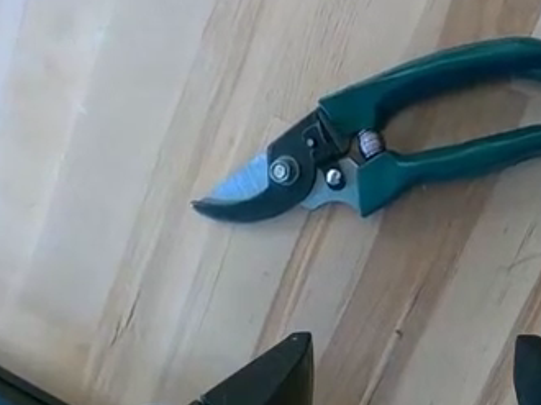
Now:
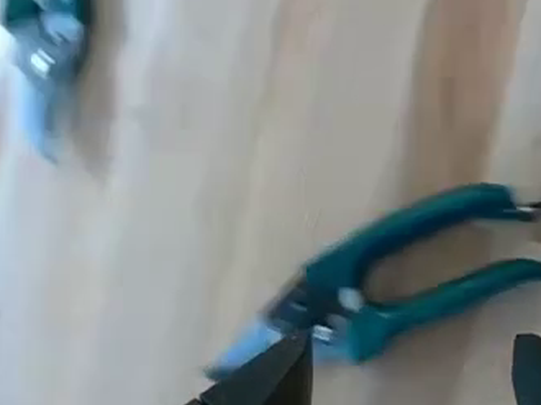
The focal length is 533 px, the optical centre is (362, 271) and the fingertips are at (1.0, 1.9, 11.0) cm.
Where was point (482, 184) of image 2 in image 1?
[532, 39]
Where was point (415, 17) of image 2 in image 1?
out of view
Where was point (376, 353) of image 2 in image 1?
[383, 207]
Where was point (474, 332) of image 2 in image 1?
[492, 195]
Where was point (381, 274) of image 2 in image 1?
[403, 121]
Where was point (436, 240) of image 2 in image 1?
[470, 92]
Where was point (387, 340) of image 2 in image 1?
[398, 194]
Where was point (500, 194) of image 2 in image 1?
out of view
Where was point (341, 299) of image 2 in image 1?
[358, 141]
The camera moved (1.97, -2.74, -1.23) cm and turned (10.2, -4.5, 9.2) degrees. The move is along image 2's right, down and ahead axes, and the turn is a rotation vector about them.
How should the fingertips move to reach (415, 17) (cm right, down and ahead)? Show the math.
In image 1: out of view, so can't triangulate
Depth ≈ 24.8 cm
Right of the camera = (x − centre x) × depth ÷ focal length = (415 − 362) × 24.8 ÷ 533 = 2.5 cm
Down from the camera = (y − centre y) × depth ÷ focal length = (17 − 271) × 24.8 ÷ 533 = -11.8 cm
Offset = (right, down, depth) − fingertips = (2.5, -11.8, 24.8) − (1.0, 1.9, 11.0) = (1.5, -13.7, 13.8) cm
Between the fingers? no
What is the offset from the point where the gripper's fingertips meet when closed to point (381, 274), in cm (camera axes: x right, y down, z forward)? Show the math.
In image 1: (403, 121)
Lens distortion: small
Without the rotation = (403, 121) rotated by (-10.2, 4.5, -9.2) degrees = (427, 211)
Disparity in y = 211 − 274 = -63 px
Pixels from centre = 211 − 271 = -60 px
Depth = (focal length × move down − pixels from centre × move ahead) ÷ disparity = (533 × (-2.74) − (-60) × (-1.23)) ÷ (-63) = (-1460.42 − 73.8) ÷ (-63) = -1534.22 ÷ (-63) = 24.4 cm
Right of the camera = (x − centre x) × depth ÷ focal length = (381 − 362) × 24.4 ÷ 533 = 0.9 cm
Down from the camera = (y − centre y) × depth ÷ focal length = (274 − 271) × 24.4 ÷ 533 = 0.1 cm
Offset = (right, down, depth) − fingertips = (0.9, 0.1, 24.4) − (1.0, 1.9, 11.0) = (-0.1, -1.8, 13.4) cm
Between the fingers? no
